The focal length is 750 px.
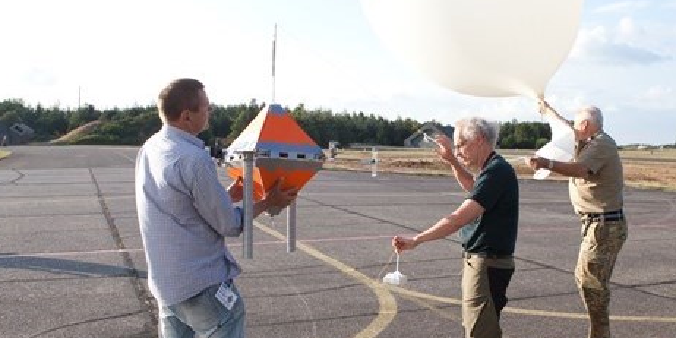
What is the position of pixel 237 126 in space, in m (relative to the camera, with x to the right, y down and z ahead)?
(-4.06, -1.74, 31.11)

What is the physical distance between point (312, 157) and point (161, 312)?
1.06 meters

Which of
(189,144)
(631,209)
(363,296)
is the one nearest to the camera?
(189,144)

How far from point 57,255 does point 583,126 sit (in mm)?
7381

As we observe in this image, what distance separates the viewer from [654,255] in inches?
412

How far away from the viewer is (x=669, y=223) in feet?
48.5

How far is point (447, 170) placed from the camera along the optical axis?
132 ft

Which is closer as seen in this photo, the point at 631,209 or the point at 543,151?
the point at 543,151

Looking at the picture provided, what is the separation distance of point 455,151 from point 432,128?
0.70m

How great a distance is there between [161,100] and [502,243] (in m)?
2.07

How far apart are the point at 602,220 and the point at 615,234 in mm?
142

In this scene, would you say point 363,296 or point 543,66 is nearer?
point 543,66

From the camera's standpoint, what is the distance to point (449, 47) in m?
5.38

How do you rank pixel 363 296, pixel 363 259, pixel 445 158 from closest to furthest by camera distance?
pixel 445 158
pixel 363 296
pixel 363 259

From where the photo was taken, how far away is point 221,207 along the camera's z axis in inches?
133

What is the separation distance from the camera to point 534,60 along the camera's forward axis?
565 cm

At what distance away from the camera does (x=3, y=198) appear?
63.2ft

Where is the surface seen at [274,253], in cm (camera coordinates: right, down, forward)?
(-86, 115, 1040)

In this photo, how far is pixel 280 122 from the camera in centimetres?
401

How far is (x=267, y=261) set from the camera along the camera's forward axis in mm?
9791

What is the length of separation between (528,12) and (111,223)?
1027 centimetres

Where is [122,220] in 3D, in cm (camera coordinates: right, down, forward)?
(-395, 93, 1431)

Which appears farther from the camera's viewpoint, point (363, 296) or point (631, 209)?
point (631, 209)
